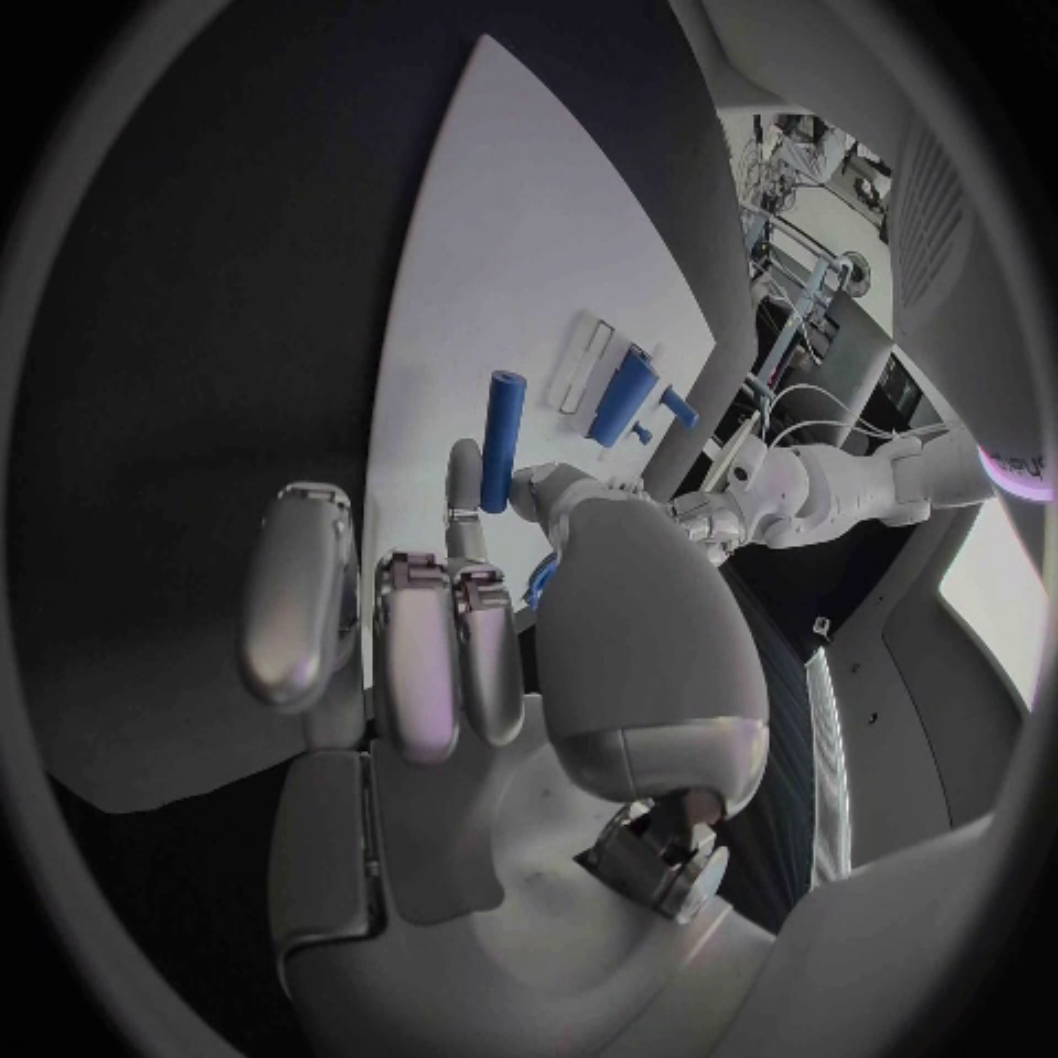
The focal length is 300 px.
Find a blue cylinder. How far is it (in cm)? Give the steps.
Pixel: (638, 375)
Edges: (598, 441), (647, 357)
Apparent size = sqrt((647 - 598)^2 + (441 - 357)^2) = 97 px
True size: about 6.1 cm
Distance from the camera = focal length * true size / apparent size = 300 * 6.1 / 97 = 18.9 cm
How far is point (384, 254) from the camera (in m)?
0.086
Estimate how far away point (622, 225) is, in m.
0.135
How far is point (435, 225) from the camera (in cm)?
8.8
